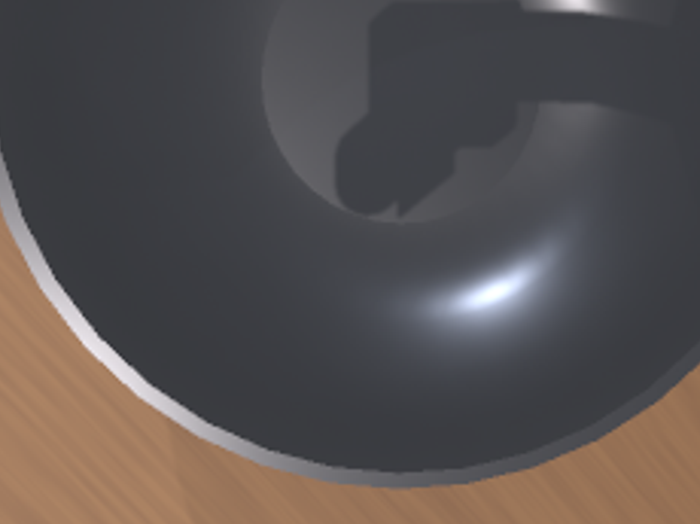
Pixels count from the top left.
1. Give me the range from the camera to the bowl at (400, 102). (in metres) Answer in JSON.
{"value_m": 0.24}
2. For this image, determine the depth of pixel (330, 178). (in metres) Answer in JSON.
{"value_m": 0.24}
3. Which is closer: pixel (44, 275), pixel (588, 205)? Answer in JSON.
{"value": "pixel (44, 275)"}
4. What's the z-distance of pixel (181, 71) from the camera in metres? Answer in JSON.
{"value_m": 0.24}
